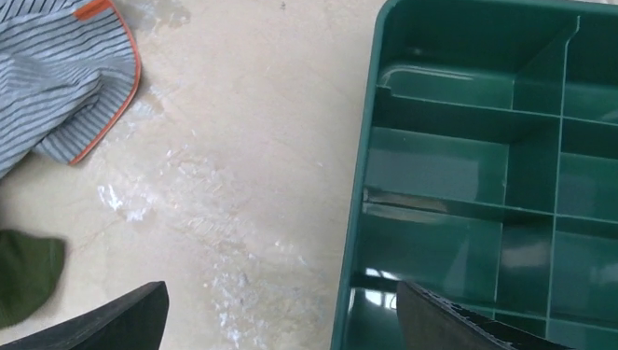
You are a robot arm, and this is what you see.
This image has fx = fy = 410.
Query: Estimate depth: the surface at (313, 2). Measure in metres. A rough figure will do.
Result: Approximately 0.34 m.
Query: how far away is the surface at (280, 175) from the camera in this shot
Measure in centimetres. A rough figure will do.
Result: 32 cm, roughly.
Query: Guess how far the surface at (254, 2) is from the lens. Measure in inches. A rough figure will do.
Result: Estimated at 13 in.
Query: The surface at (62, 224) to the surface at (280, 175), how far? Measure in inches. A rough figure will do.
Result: Approximately 7 in.
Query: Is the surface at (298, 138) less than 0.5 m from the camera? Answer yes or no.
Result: Yes.
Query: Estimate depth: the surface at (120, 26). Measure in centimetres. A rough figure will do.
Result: 33 cm, roughly.
